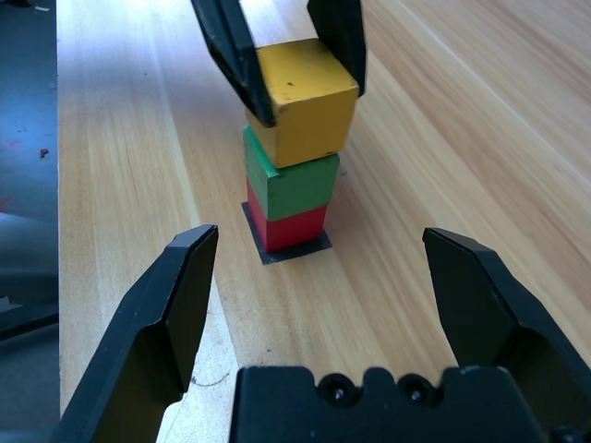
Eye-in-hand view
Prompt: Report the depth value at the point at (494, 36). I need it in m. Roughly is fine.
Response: 0.42 m

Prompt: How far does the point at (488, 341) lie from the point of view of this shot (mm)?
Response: 89 mm

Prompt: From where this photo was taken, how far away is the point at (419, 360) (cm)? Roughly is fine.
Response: 21 cm

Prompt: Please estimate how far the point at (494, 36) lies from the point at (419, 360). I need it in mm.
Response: 395 mm

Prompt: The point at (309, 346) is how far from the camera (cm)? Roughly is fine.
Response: 21 cm

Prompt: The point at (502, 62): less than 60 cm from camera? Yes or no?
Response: yes

